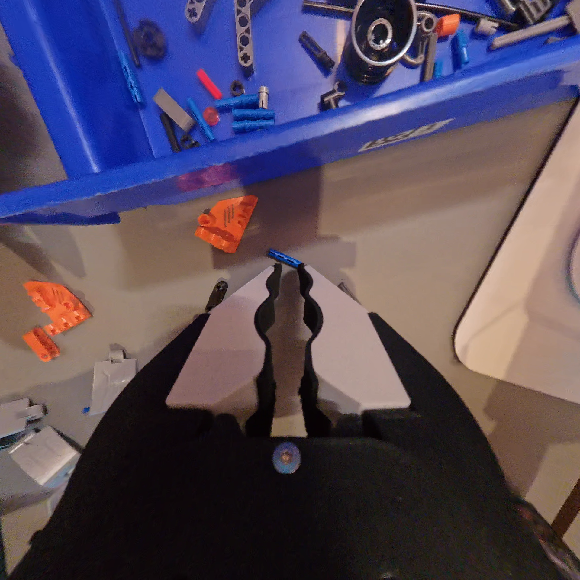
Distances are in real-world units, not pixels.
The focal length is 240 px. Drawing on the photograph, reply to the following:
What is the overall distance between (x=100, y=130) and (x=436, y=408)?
0.534 feet

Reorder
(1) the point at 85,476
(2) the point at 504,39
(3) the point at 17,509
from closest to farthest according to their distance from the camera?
(1) the point at 85,476 → (2) the point at 504,39 → (3) the point at 17,509

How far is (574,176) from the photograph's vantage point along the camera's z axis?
15.3cm

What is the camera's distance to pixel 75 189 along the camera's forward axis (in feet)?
0.18

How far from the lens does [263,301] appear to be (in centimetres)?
10.0

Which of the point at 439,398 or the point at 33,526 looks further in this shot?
the point at 33,526

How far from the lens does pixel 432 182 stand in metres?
0.15

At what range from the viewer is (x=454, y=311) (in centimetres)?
17.7

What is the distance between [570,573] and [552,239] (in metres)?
0.23

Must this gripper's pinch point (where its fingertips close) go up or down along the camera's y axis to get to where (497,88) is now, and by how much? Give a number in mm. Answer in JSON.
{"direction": "up", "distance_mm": 32}

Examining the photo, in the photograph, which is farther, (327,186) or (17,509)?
(17,509)

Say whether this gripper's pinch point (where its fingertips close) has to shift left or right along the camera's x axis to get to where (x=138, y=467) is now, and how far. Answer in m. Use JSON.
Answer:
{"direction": "left", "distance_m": 0.032}

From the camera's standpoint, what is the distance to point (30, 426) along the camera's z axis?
0.620ft

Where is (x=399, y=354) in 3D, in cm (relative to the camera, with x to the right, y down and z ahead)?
(3.5, 2.1, 7.8)

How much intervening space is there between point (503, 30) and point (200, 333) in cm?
22.0

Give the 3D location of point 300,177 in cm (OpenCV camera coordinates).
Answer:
(0.6, -7.0, 15.2)

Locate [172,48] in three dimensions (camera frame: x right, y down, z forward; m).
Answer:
(-0.064, -0.131, 0.132)

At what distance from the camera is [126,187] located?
0.06 meters

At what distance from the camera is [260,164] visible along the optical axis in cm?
7.3

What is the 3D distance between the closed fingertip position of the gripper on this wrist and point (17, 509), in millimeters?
314

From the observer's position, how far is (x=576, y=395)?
193 millimetres

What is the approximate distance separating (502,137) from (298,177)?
0.416 feet

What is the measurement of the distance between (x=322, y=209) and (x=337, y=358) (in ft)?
0.36

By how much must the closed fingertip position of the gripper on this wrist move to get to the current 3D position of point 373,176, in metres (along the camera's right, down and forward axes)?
(0.052, -0.056, 0.001)

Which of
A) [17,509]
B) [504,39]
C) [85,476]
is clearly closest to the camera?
[85,476]
